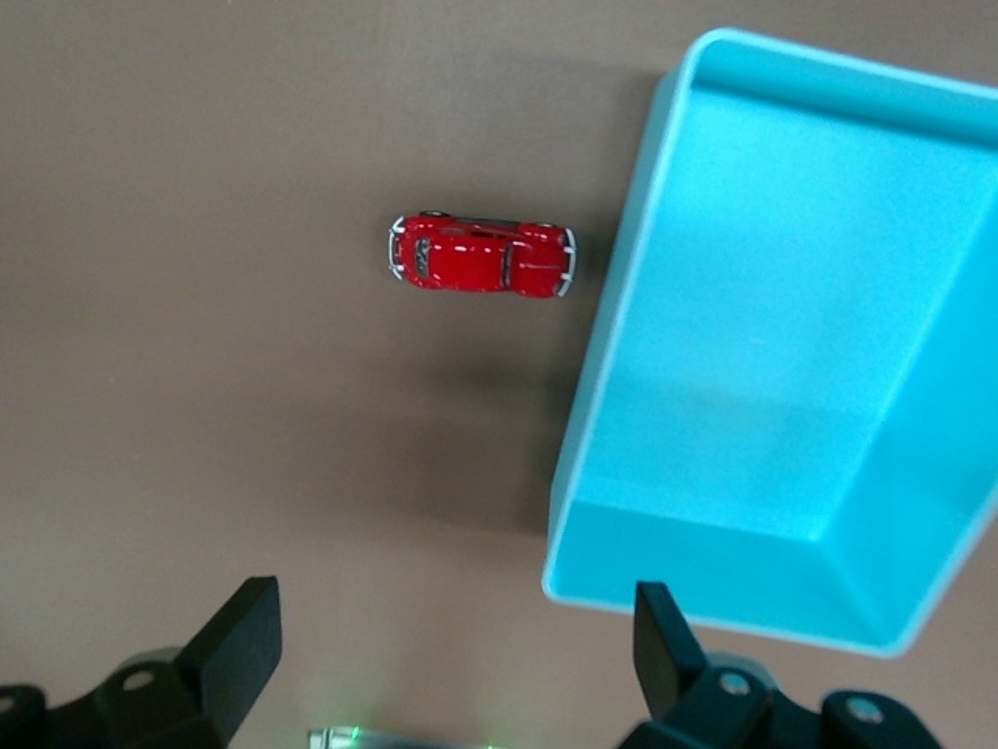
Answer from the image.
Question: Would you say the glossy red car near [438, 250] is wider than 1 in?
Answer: Yes.

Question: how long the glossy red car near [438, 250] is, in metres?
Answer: 0.115 m.

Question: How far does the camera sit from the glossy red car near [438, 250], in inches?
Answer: 13.8 in.

